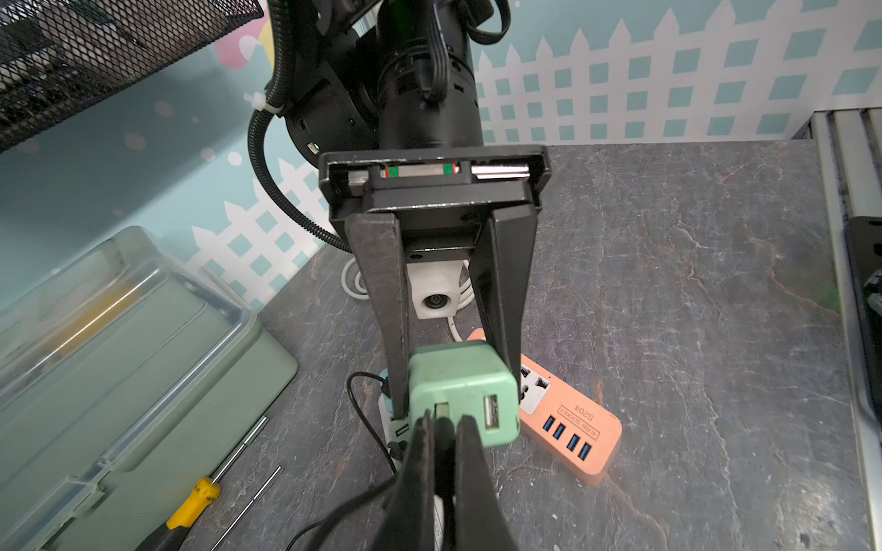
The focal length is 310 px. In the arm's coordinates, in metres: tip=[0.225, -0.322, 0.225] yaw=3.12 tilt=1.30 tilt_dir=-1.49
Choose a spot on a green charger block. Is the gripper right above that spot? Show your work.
Green charger block: at (469, 405)
Going straight down, the gripper lands at: (544, 544)
Error right in the picture ≈ 0.005 m, ignoring height (the point only appears left of the landing spot because of the viewpoint)
Error up in the picture ≈ 0.016 m
Picture right, in the arm's axes = (cos(yaw), sin(yaw)) = (cos(3.12), sin(3.12)) = (-1.000, 0.022)
Picture up, in the arm's axes = (-sin(yaw), cos(yaw)) = (-0.022, -1.000)
Move = error right · picture right + error up · picture up = 0.005 · (-1.000, 0.022) + 0.016 · (-0.022, -1.000) = (-0.005, -0.016) m
Goal = tip + move = (0.225, -0.322) + (-0.005, -0.016) = (0.220, -0.338) m
Distance to move = √((-0.005)² + (-0.016)²) = 0.017 m
Lined up (within 0.02 m)? 0.017 < 0.02, so yes
